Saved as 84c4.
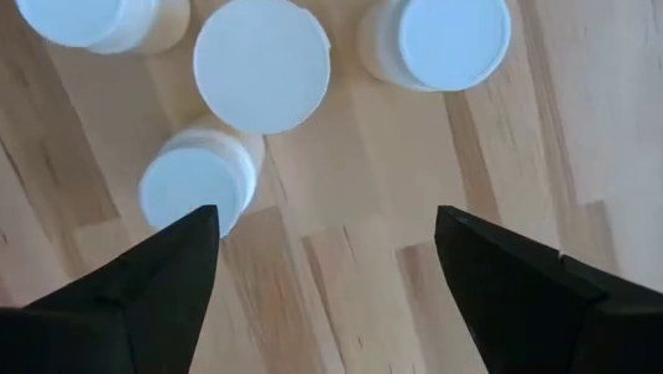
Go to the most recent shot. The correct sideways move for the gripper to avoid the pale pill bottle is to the right.
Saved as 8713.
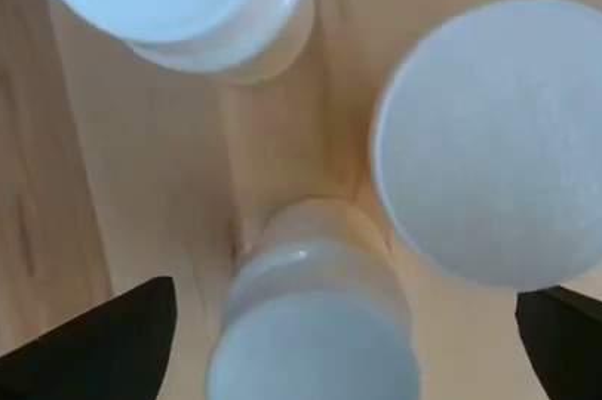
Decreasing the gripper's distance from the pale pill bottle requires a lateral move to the left.
